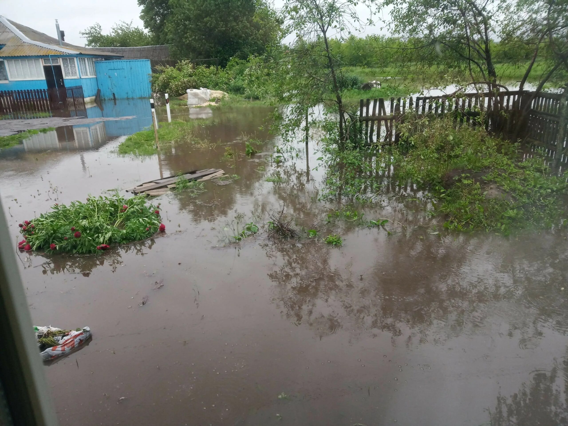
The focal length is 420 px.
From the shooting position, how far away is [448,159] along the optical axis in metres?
8.02

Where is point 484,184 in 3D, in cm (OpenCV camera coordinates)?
(343, -49, 716)

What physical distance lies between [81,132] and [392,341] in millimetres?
14467

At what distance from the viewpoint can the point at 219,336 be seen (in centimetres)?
407

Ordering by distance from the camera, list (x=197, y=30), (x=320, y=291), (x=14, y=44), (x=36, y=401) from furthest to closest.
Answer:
(x=197, y=30), (x=14, y=44), (x=320, y=291), (x=36, y=401)

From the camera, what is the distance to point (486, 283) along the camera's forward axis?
15.6 ft

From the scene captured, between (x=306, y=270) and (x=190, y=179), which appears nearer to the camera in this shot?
(x=306, y=270)

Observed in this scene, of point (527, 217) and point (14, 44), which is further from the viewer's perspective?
point (14, 44)

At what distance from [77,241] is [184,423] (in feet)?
11.9

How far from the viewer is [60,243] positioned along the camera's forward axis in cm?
584

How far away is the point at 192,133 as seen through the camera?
13641 mm

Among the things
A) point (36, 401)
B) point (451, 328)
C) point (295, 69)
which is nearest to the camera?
point (36, 401)

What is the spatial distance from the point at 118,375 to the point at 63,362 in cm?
61

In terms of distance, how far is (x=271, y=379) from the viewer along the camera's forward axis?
3520mm

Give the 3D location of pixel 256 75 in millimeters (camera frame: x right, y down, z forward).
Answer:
(-617, -3076, 9352)

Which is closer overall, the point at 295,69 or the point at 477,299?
the point at 477,299

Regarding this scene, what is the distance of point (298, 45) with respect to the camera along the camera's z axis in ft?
30.2

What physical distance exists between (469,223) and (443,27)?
5.87 metres

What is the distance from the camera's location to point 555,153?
8.25 meters

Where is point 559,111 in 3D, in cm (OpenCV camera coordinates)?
(552, -203, 841)

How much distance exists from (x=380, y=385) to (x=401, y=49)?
881 cm

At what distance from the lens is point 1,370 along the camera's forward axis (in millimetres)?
864

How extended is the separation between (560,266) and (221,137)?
33.1 feet
